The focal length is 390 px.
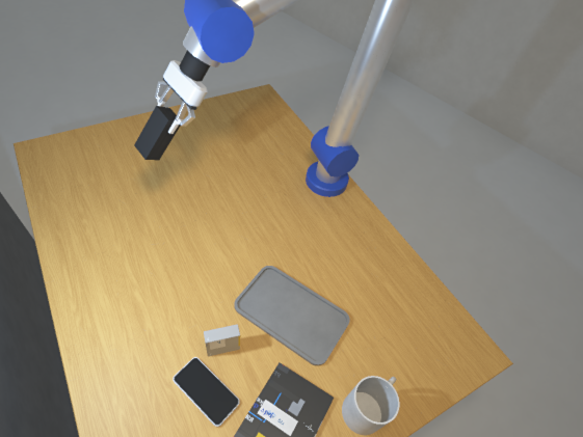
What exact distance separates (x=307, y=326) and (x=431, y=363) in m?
0.306

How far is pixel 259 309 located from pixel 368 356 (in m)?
0.283

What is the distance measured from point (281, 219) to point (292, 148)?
1.043 feet

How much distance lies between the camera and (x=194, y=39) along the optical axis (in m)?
0.731

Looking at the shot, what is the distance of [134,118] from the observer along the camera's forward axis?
1.358 meters

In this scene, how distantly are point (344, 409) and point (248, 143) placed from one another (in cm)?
88.5

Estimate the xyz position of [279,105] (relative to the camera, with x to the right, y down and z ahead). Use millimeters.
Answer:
(-48, -433, 1498)

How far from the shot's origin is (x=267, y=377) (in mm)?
859

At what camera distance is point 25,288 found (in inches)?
46.88

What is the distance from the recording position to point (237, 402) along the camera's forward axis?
81.2cm

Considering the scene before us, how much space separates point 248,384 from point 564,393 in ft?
5.111

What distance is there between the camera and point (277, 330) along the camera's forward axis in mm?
928

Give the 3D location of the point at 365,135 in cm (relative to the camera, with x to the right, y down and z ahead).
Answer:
(49.3, -55.6, 263.5)

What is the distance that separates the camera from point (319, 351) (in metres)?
0.908

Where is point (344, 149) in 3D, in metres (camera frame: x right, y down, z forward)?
(0.147, -0.191, 1.095)

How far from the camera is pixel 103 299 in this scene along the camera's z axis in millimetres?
929

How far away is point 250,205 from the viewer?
117.0 centimetres

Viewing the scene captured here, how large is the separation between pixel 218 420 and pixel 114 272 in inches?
17.88
